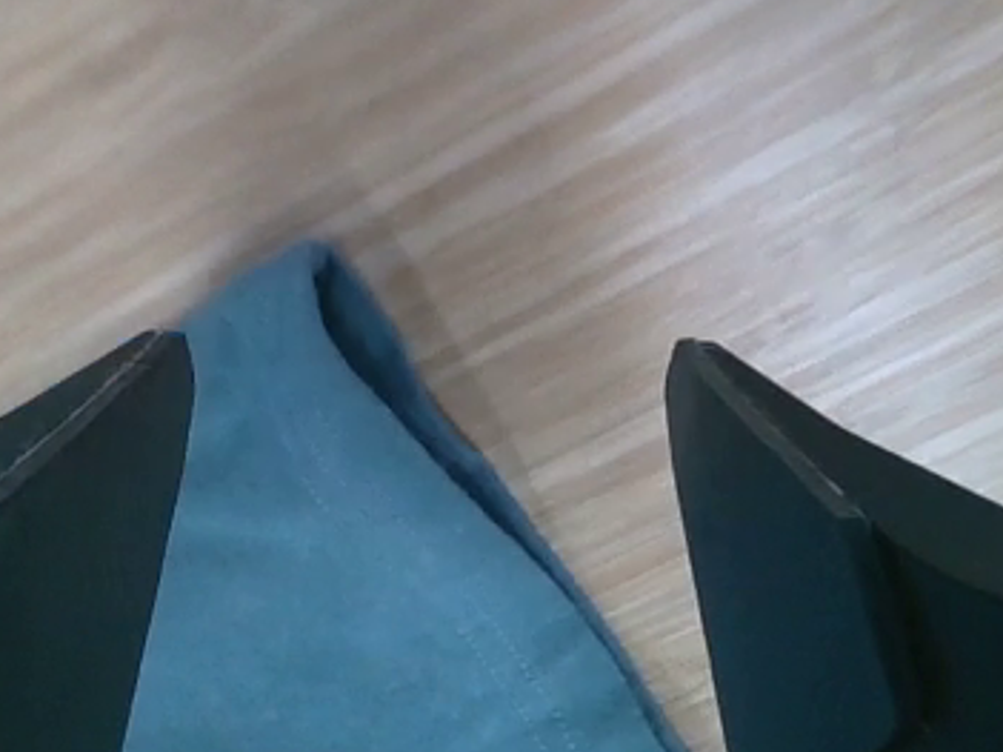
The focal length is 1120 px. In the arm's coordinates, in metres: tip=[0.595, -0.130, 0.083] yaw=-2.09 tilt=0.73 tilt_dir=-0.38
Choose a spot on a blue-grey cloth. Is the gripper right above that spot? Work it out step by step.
Blue-grey cloth: at (390, 710)
Going straight down, the gripper lands at: (462, 275)
Gap right in the picture ≈ -0.014 m
Gap up in the picture ≈ -0.091 m
Picture right, in the arm's axes = (cos(yaw), sin(yaw)) = (cos(-2.09), sin(-2.09)) = (-0.496, -0.868)
Picture up, in the arm's axes = (-sin(yaw), cos(yaw)) = (0.868, -0.496)
Move = gap right × picture right + gap up × picture up = -0.014 × (-0.496, -0.868) + (-0.091) × (0.868, -0.496) = (-0.072, 0.057) m
New position = tip + move = (0.595, -0.130) + (-0.072, 0.057) = (0.523, -0.073) m
Length of the move = √((-0.072)² + 0.057²) = 0.092 m
Lined up (within 0.02 m)? 0.092 ≥ 0.02, so no
